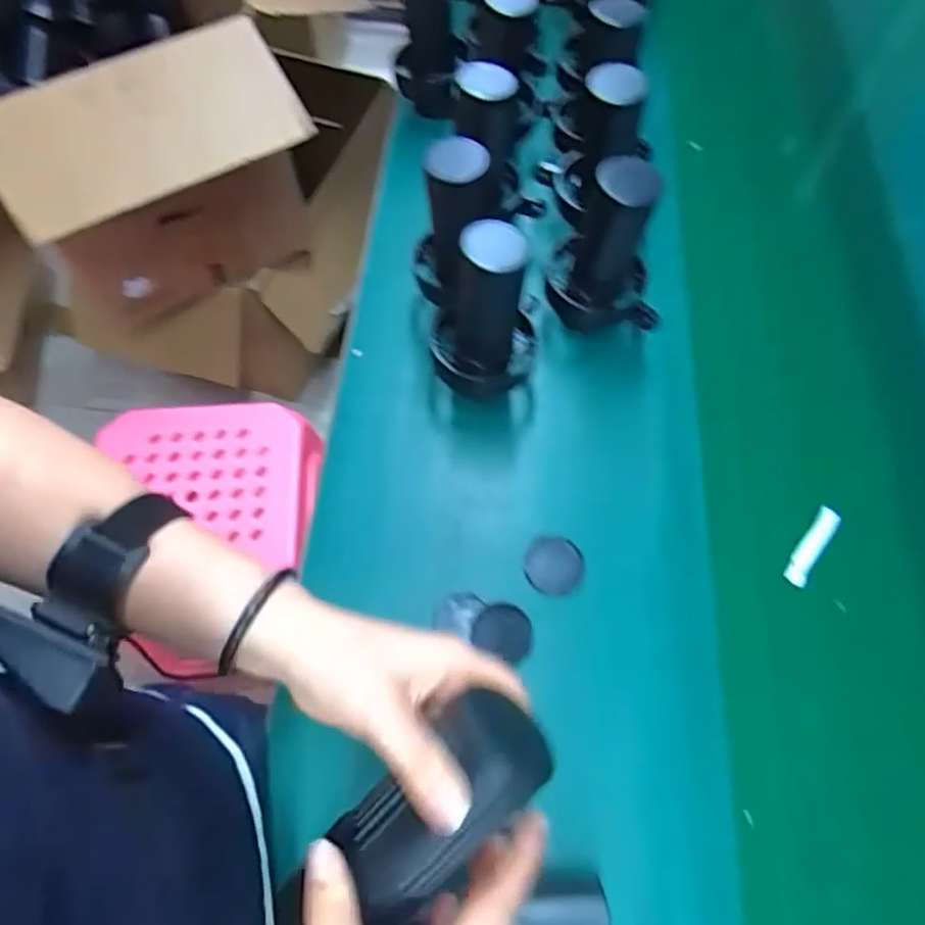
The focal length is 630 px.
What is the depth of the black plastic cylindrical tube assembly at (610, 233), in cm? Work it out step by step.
Edge pixels: (606, 158), (602, 330)
Real size ≈ 15.5 cm
Size in pixels = √((606 − 602)² + (330 − 158)²) = 172 px
Distance from the camera = focal length × real size ÷ size in pixels = 630 × 15.5 ÷ 172 = 56.8 cm
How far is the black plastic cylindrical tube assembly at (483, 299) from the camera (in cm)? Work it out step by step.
Edge pixels: (483, 219), (483, 400)
Real size ≈ 15.6 cm
Size in pixels = 400 − 219 = 181 px
Distance from the camera = focal length × real size ÷ size in pixels = 630 × 15.6 ÷ 181 = 54.3 cm
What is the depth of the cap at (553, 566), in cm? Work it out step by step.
Edge pixels: (522, 566), (585, 566)
Real size ≈ 5.2 cm
Size in pixels = 585 − 522 = 63 px
Distance from the camera = focal length × real size ÷ size in pixels = 630 × 5.2 ÷ 63 = 52.0 cm
